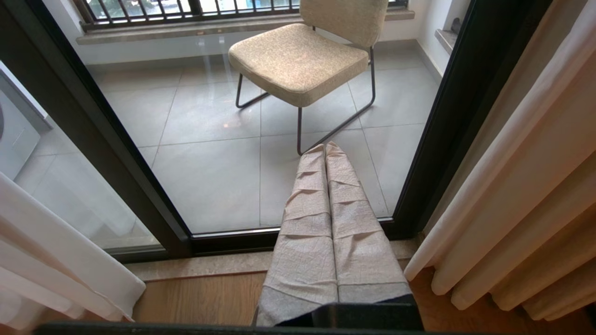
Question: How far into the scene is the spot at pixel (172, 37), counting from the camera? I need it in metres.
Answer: 1.63 m

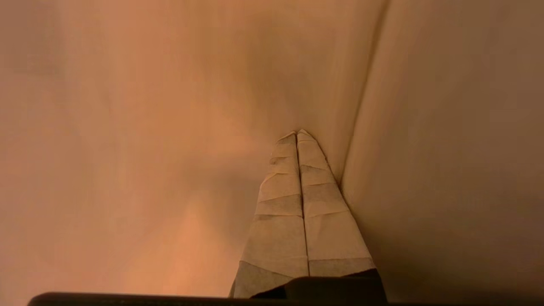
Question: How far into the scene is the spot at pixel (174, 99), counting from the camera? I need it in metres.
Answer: 0.18 m

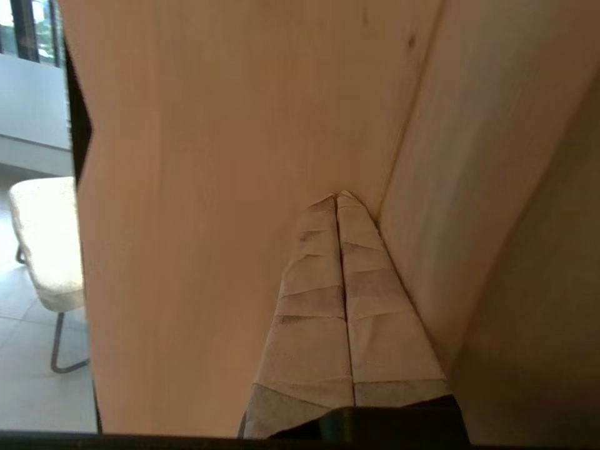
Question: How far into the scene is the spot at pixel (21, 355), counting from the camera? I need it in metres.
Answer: 1.24 m

